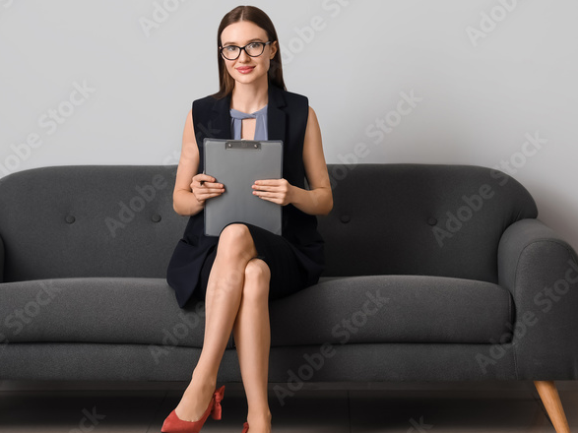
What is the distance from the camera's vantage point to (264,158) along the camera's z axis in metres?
2.58

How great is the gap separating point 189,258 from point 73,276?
68cm

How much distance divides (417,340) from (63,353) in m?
1.07

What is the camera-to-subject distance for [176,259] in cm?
270

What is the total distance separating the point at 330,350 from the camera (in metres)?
2.63

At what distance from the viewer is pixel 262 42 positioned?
2.65 metres

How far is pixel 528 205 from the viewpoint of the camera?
3119mm

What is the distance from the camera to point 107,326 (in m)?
2.61

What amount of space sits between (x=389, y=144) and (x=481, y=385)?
97cm

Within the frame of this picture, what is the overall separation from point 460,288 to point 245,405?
2.93ft

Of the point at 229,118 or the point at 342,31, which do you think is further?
the point at 342,31

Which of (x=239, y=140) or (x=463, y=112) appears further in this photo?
(x=463, y=112)

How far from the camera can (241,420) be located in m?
2.85

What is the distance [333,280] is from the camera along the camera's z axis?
268 cm

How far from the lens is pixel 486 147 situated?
3.34m

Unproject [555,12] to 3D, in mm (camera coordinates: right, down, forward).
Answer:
(994, -762, 3258)

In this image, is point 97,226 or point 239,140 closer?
point 239,140

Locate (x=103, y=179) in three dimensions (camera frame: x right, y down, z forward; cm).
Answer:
(-68, -14, 319)

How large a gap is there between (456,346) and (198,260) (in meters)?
0.81

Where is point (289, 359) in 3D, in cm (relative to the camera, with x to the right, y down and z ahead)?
(0, 43, 263)

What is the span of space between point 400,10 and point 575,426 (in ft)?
5.22
